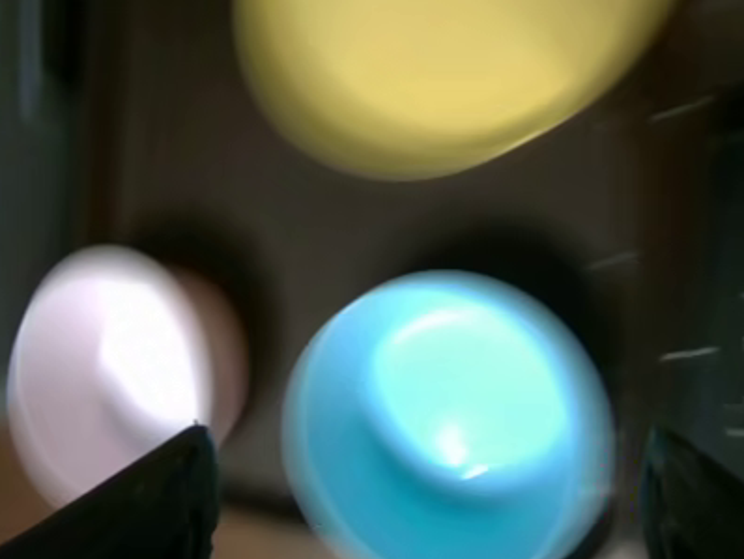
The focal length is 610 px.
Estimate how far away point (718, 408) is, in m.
0.24
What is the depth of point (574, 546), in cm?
26.1
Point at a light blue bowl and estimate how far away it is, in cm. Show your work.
Position in the image: (447, 414)
Edges: (285, 431), (610, 431)
Size in the image = 610 - 285 = 325 px
True size ≈ 13.8 cm
Distance = focal length × true size / size in the image = 610 × 13.8 / 325 = 25.9 cm
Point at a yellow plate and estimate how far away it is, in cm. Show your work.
Position in the image: (434, 36)
Edges: (242, 52), (640, 52)
Size in the image = 640 - 242 = 398 px
True size ≈ 18.8 cm
Distance = focal length × true size / size in the image = 610 × 18.8 / 398 = 28.8 cm
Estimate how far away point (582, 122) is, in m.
0.26
